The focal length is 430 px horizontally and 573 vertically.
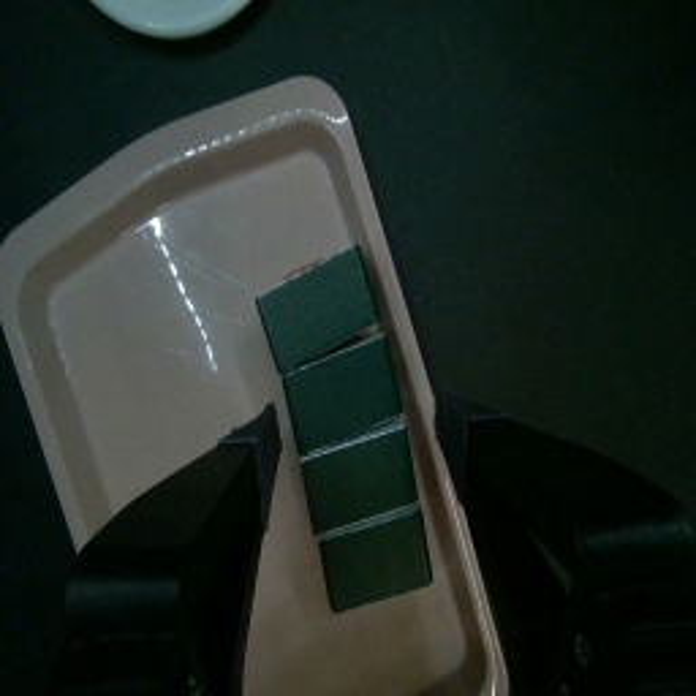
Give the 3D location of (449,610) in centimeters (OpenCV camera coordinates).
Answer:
(4.3, 8.4, 18.2)

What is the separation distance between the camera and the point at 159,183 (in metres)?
0.174

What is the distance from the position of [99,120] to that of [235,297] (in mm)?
81

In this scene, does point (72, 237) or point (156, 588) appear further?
point (72, 237)

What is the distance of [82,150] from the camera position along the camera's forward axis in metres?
0.180

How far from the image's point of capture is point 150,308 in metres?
0.182

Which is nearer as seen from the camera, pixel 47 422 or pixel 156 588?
pixel 156 588

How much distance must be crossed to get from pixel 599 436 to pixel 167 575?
0.178 meters

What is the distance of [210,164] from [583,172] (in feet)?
0.507

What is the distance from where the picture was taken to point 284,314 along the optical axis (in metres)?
0.150

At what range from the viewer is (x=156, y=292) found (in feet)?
0.595

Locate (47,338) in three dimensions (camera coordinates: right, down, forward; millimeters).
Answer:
(-127, -4, 177)

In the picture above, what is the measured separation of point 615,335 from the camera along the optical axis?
0.180m

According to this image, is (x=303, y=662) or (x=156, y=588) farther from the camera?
(x=303, y=662)

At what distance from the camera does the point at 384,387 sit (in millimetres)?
150

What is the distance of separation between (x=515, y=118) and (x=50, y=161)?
19.7cm

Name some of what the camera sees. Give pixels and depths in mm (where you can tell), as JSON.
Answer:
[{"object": "green block", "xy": [341, 436]}, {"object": "pink tray", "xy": [137, 300], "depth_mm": 182}]

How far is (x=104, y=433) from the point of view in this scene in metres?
0.182
